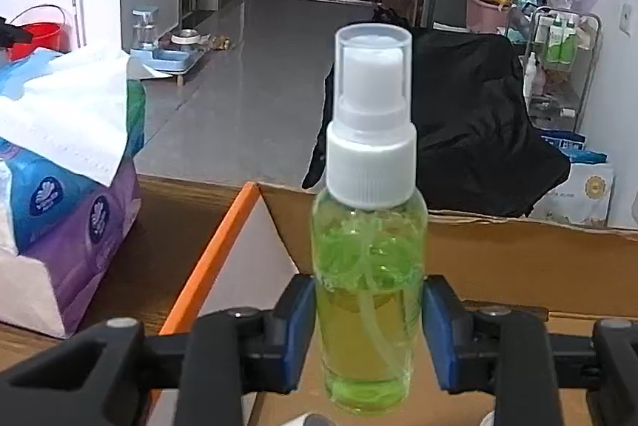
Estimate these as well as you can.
What's the actual width across the green spray bottle near (368,211) (inches)? No need to be exact. Tell me briefly.
Roughly 1in.
What's the camera's distance to the white cap near (372,134) (inches)? No need to be exact. Tell me briefly.
Maybe 5in.
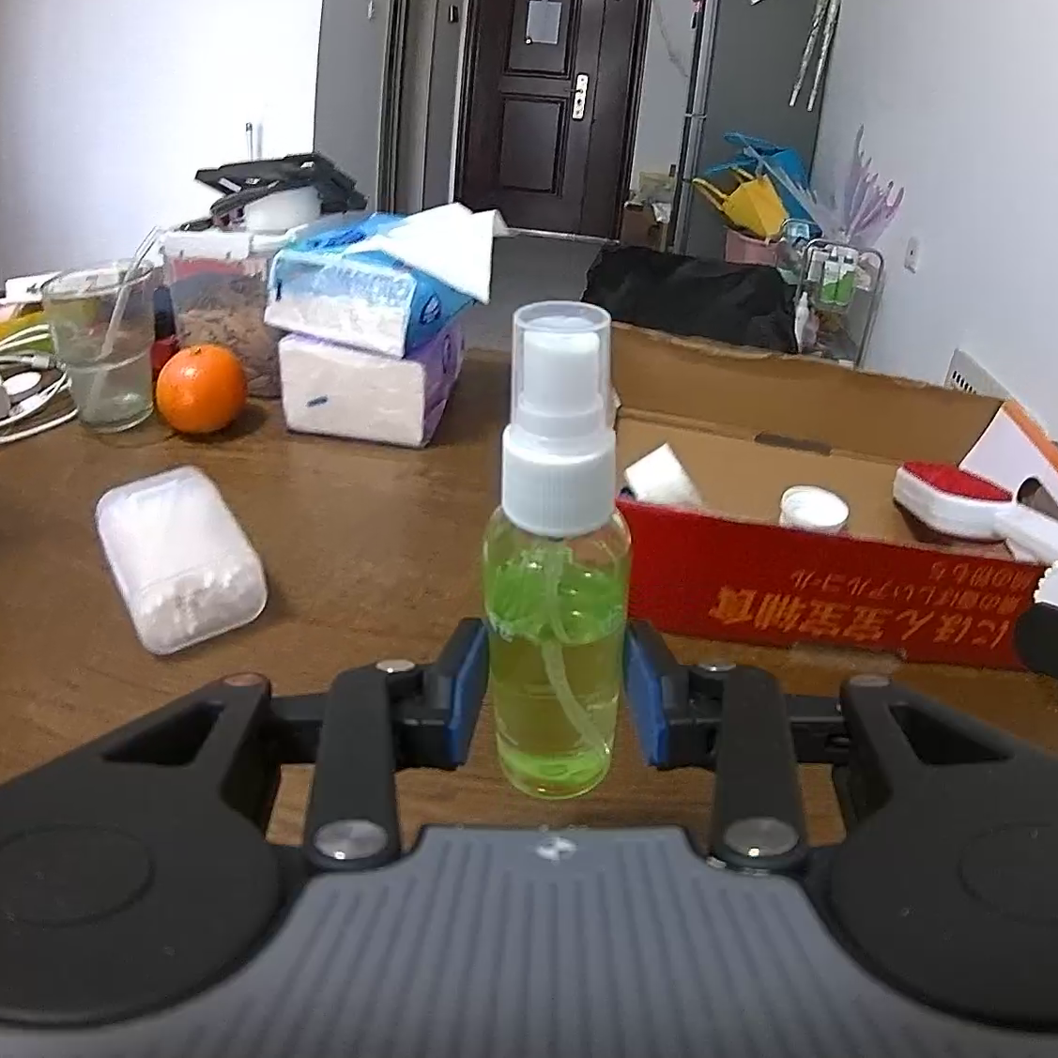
What's the camera's distance to the green spray bottle near (555,564) (inches)? No need to be exact. Tell me briefly.
Maybe 5in.
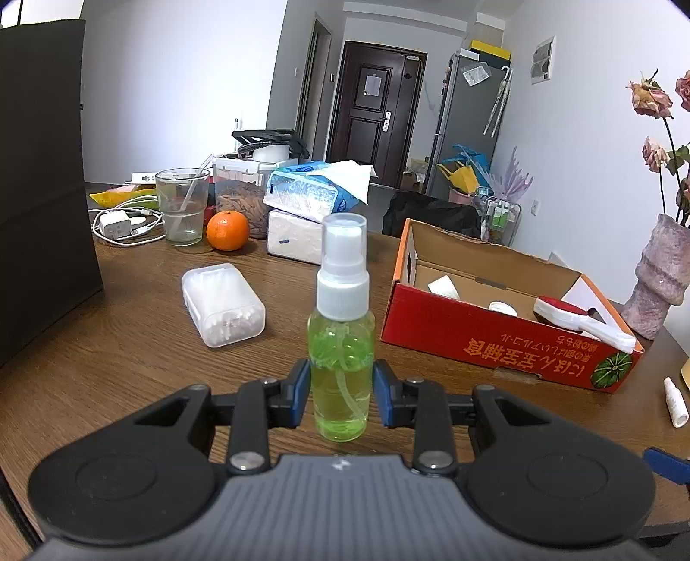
What's the camera's distance to the white cap near (343,277) (inches)? No need to be exact. Tell me briefly.
Maybe 5in.
